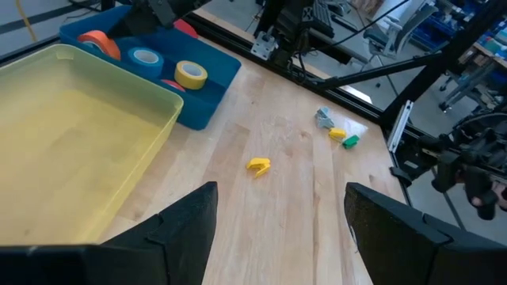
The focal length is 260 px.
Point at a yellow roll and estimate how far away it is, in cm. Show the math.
Position in the image: (192, 74)
Endpoints: (175, 70), (205, 80)
Span in the image = sqrt((205 - 175)^2 + (80 - 70)^2) = 32 px
Actual span ≈ 5.8 cm
Distance = focal length * actual span / span in the image = 260 * 5.8 / 32 = 47.1 cm
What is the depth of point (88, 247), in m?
0.037
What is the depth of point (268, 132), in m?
0.517
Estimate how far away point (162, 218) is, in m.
0.072
